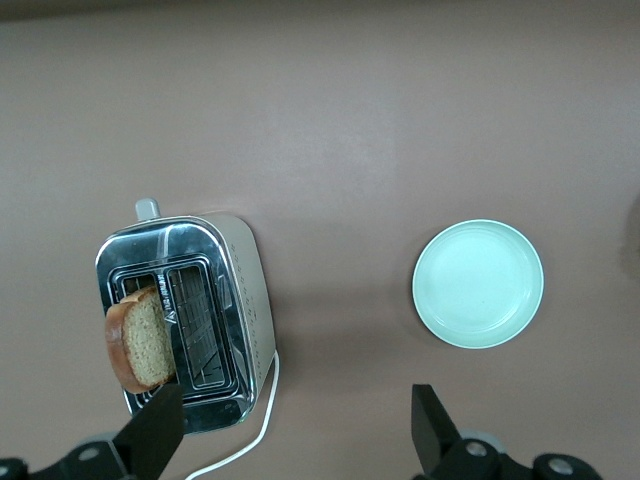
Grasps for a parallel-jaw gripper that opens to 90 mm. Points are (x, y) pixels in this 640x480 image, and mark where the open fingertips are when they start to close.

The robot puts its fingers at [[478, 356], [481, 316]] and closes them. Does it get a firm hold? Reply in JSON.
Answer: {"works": true}

